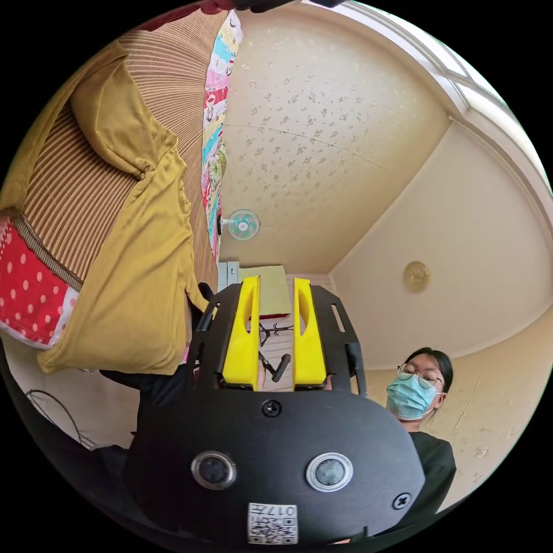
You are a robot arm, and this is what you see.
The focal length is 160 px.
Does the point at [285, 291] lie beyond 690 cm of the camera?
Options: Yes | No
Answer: No
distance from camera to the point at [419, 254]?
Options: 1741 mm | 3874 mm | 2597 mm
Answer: 2597 mm
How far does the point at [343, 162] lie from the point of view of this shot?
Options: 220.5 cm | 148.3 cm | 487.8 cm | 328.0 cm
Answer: 220.5 cm
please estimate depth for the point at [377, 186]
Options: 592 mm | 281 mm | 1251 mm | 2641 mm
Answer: 2641 mm
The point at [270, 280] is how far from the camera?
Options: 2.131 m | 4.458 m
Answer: 4.458 m
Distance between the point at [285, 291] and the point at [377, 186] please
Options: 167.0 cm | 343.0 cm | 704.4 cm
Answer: 343.0 cm
